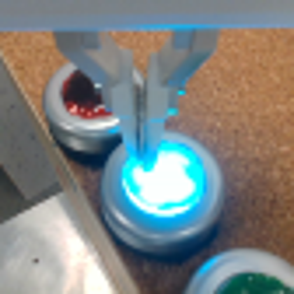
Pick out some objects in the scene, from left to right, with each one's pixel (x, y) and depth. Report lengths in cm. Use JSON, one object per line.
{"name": "red button", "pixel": [82, 99], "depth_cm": 22.3}
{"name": "glowing blue button", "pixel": [173, 187], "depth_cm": 18.7}

